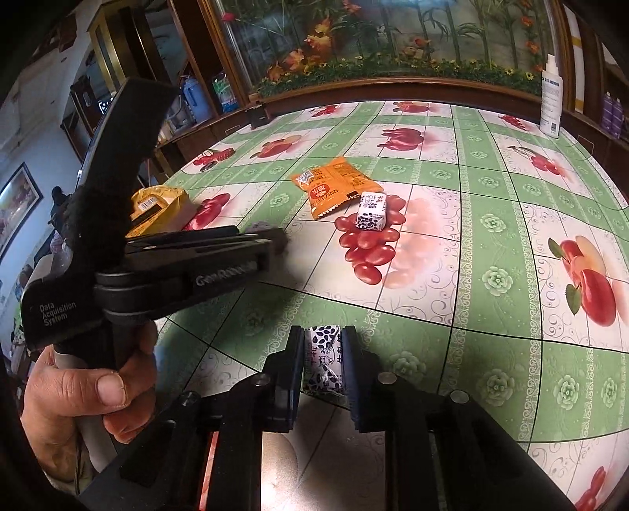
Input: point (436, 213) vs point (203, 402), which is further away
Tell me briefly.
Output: Point (436, 213) is farther.
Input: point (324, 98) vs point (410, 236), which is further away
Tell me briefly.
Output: Point (324, 98) is farther.
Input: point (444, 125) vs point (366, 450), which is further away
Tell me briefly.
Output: Point (444, 125) is farther.
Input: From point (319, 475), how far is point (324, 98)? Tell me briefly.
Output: Somewhere around 133.5 centimeters.
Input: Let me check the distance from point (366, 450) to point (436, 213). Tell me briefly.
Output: I'd say 17.1 centimeters.
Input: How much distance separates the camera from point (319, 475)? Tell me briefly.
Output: Point (319, 475) sits about 8.5 centimeters away.
